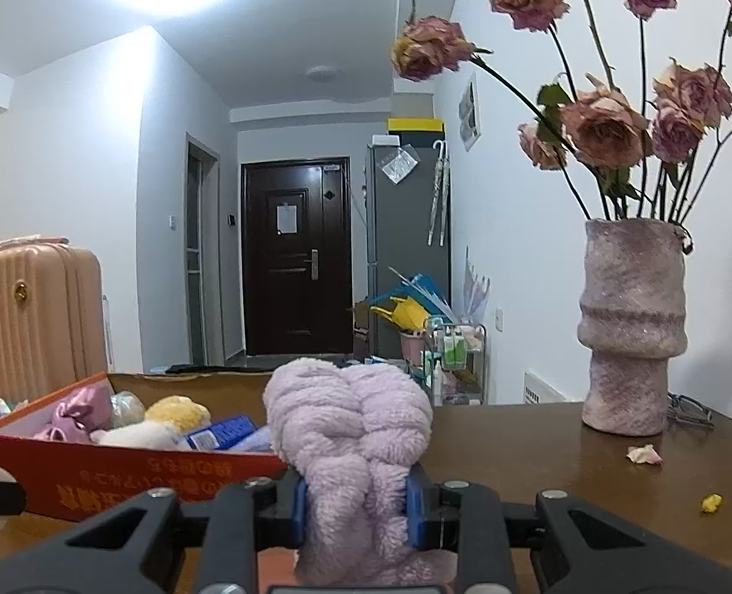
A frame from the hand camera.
(1) Along the camera's depth axis, how much farther is pixel (68, 192) than the fluffy purple plush at (351, 435) (mm)? Just the number.
Solution: 2410
(2) Which one is more in the foreground, pixel (616, 36) or pixel (481, 503)?
Solution: pixel (481, 503)
(3) Which has the lower depth value, pixel (360, 64) or pixel (515, 153)?
Solution: pixel (515, 153)
(4) What's nearer the camera in this picture, pixel (447, 402) or pixel (637, 88)?
Solution: pixel (637, 88)
(5) In the actual world, pixel (515, 153) is how far from pixel (68, 192) (mm)? Just the number.
Solution: 2737
(6) Can you measure pixel (637, 88) to the fluffy purple plush at (351, 435) (mm)? Just the number.
Solution: 889
